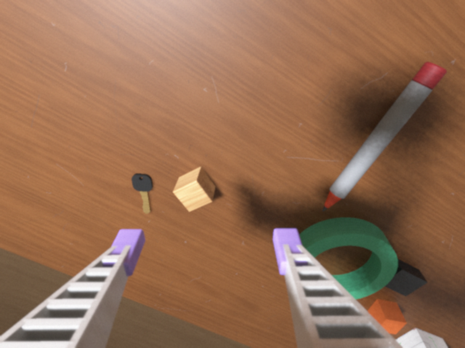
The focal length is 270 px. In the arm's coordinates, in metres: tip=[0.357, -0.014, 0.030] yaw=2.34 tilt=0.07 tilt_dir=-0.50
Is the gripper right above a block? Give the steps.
Block: pixel (195, 189)
Where the gripper would land: (228, 132)
Offset right in the picture ≈ -0.028 m
Offset up in the picture ≈ -0.045 m
Picture right, in the arm's axes = (cos(yaw), sin(yaw)) = (cos(2.34), sin(2.34)) = (-0.696, 0.718)
Picture up, in the arm's axes = (-sin(yaw), cos(yaw)) = (-0.718, -0.696)
Move = offset right × picture right + offset up × picture up = -0.028 × (-0.696, 0.718) + (-0.045) × (-0.718, -0.696) = (0.052, 0.011) m
New position = tip + move = (0.357, -0.014) + (0.052, 0.011) = (0.409, -0.003) m
Length of the move = √(0.052² + 0.011²) = 0.053 m
Lined up (within 0.02 m)? 0.053 ≥ 0.02, so no
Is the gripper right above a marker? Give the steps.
Marker: pixel (386, 130)
Where the gripper would land: (228, 132)
Offset right in the picture ≈ 0.126 m
Offset up in the picture ≈ 0.011 m
Picture right, in the arm's axes = (cos(yaw), sin(yaw)) = (cos(2.34), sin(2.34)) = (-0.696, 0.718)
Picture up, in the arm's axes = (-sin(yaw), cos(yaw)) = (-0.718, -0.696)
Move = offset right × picture right + offset up × picture up = 0.126 × (-0.696, 0.718) + 0.011 × (-0.718, -0.696) = (-0.096, 0.083) m
New position = tip + move = (0.357, -0.014) + (-0.096, 0.083) = (0.261, 0.069) m
Length of the move = √((-0.096)² + 0.083²) = 0.127 m
Lined up (within 0.02 m)? 0.127 ≥ 0.02, so no
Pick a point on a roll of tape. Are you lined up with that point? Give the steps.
Roll of tape: pixel (354, 235)
Where the gripper would land: (228, 132)
Offset right in the picture ≈ 0.125 m
Offset up in the picture ≈ -0.094 m
Picture right, in the arm's axes = (cos(yaw), sin(yaw)) = (cos(2.34), sin(2.34)) = (-0.696, 0.718)
Picture up, in the arm's axes = (-sin(yaw), cos(yaw)) = (-0.718, -0.696)
Move = offset right × picture right + offset up × picture up = 0.125 × (-0.696, 0.718) + (-0.094) × (-0.718, -0.696) = (-0.020, 0.155) m
New position = tip + move = (0.357, -0.014) + (-0.020, 0.155) = (0.337, 0.141) m
Length of the move = √((-0.020)² + 0.155²) = 0.156 m
Lined up (within 0.02 m)? 0.156 ≥ 0.02, so no
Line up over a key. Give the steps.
Key: pixel (143, 188)
Where the gripper would land: (228, 132)
Offset right in the picture ≈ -0.085 m
Offset up in the picture ≈ -0.062 m
Picture right, in the arm's axes = (cos(yaw), sin(yaw)) = (cos(2.34), sin(2.34)) = (-0.696, 0.718)
Picture up, in the arm's axes = (-sin(yaw), cos(yaw)) = (-0.718, -0.696)
Move = offset right × picture right + offset up × picture up = -0.085 × (-0.696, 0.718) + (-0.062) × (-0.718, -0.696) = (0.104, -0.018) m
New position = tip + move = (0.357, -0.014) + (0.104, -0.018) = (0.461, -0.032) m
Length of the move = √(0.104² + (-0.018)²) = 0.106 m
Already lined up (within 0.02 m)? 0.106 ≥ 0.02, so no
